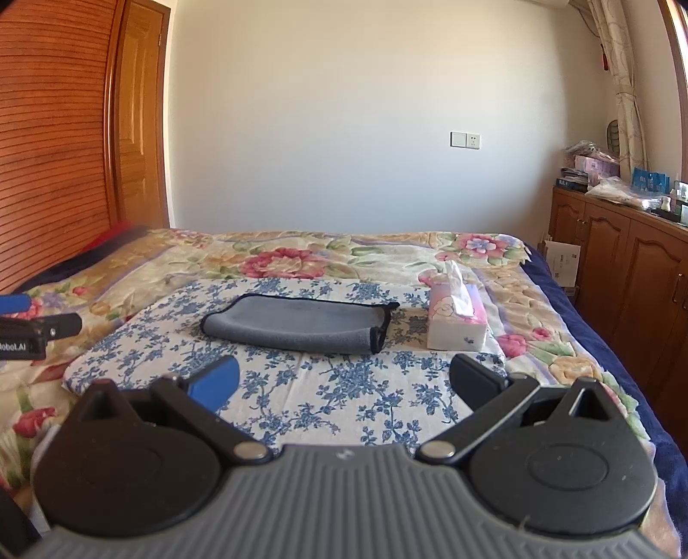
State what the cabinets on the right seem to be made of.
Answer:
Brown wood.
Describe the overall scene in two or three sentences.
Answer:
A bedroom is seen from behind a dark gripper, with a bed covered in a colorful floral spread in front of a plain pale wall. A white cloth with blue flowers lies on the bed, holding a folded gray cloth with dark edging and a pink tissue box. Wooden cabinets with assorted items on top stand on the right, and a wooden door is on the left.
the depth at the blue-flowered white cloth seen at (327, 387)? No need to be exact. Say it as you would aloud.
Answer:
thirty-nine centimetres
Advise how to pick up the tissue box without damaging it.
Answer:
Grip its sides gently, without squeezing.
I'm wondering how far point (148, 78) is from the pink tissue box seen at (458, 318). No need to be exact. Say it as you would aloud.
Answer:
two hundred twenty-four centimetres
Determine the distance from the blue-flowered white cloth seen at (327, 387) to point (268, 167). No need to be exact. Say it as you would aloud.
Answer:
one hundred sixty-nine centimetres
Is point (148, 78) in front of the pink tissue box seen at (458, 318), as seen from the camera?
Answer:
no
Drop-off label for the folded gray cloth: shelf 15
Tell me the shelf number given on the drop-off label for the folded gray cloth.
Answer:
The label says shelf 15.
